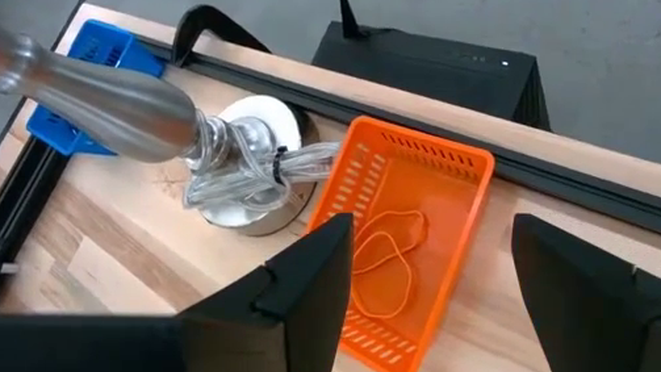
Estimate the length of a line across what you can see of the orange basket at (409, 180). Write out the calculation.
Actual size ≈ 15.1 cm
Edge pixels: (348, 351), (423, 135)
Size in pixels = √((423 - 348)² + (351 - 135)²) = 229 px
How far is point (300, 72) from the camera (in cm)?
43.4
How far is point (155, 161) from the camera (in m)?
0.31
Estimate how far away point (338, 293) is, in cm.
8.7
